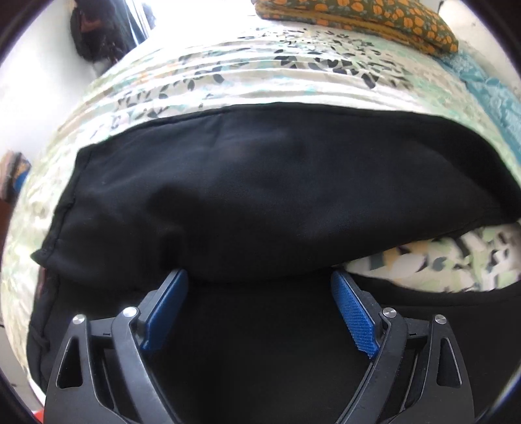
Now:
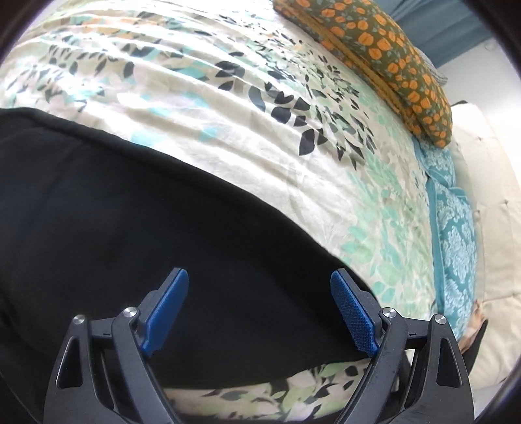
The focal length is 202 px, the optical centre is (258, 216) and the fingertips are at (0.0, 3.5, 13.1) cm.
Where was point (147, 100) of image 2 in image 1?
[251, 87]
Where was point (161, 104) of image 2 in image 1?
[264, 86]
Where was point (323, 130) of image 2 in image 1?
[372, 73]
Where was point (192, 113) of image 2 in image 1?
[289, 84]
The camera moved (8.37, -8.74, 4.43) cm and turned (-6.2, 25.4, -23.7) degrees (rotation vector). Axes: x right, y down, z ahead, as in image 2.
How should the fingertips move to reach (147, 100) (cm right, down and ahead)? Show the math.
Match in image 1: (251, 87)
Lens distortion: too large to triangulate
Depth ≈ 15.4 cm
Right of the camera ≈ -11.1 cm
Down from the camera ≈ -11.6 cm
From the fingertips = (right, down, depth) − fingertips = (-11.1, -11.6, 15.4) − (0.0, 3.5, 13.1) = (-11.1, -15.1, 2.3) cm
Would the fingertips close on that exact spot? no
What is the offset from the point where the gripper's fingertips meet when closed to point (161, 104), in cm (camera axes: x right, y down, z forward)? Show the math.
Match in image 1: (264, 86)
Lens distortion: too large to triangulate
Depth ≈ 16.1 cm
Right of the camera ≈ -9.7 cm
Down from the camera ≈ -11.1 cm
From the fingertips = (right, down, depth) − fingertips = (-9.7, -11.1, 16.1) − (0.0, 3.5, 13.1) = (-9.7, -14.6, 3.0) cm
Would the fingertips close on that exact spot? no
